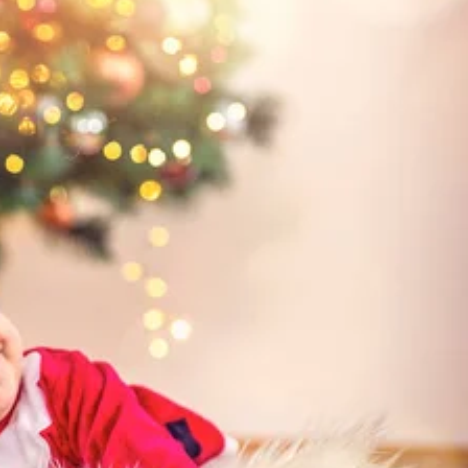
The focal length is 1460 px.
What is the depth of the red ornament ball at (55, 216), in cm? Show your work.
Opposite edges: (35, 214), (74, 214)
True size ≈ 8.1 cm
Size in pixels = 74 - 35 = 39 px
Distance = focal length · true size / size in pixels = 1460 · 8.1 / 39 = 303.2 cm
